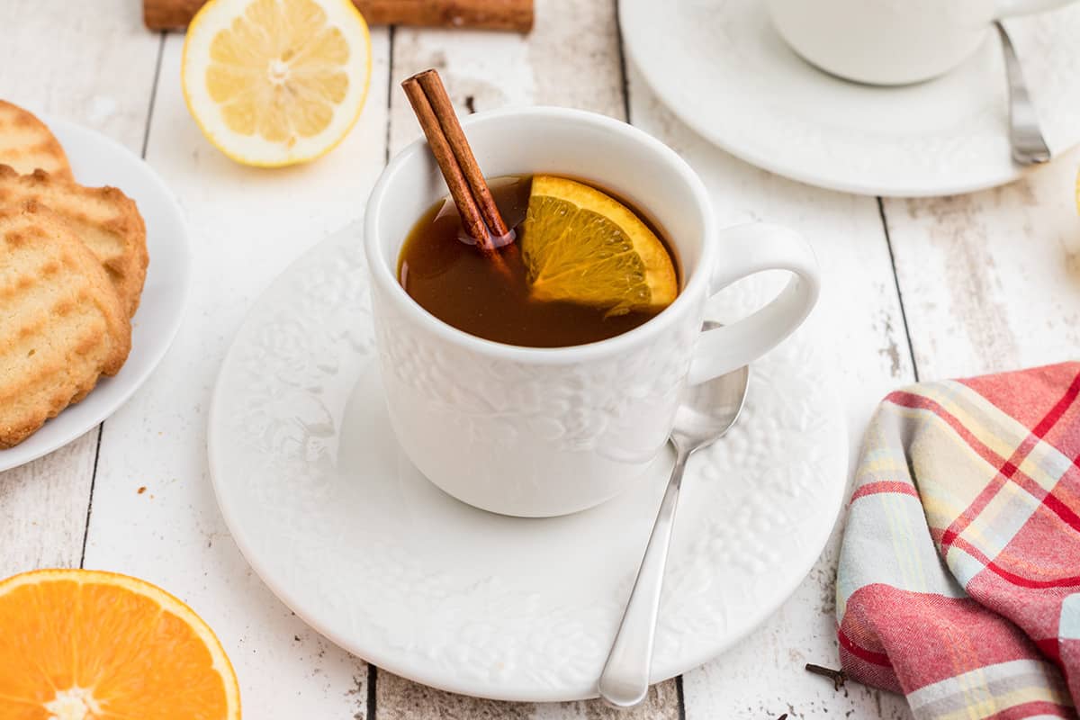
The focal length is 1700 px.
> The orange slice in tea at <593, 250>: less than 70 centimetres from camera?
yes
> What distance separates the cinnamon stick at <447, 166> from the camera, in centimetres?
approximately 41.0 centimetres
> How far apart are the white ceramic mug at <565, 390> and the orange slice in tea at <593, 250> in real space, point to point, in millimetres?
approximately 53 millimetres
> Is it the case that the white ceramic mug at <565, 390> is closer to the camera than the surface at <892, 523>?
yes
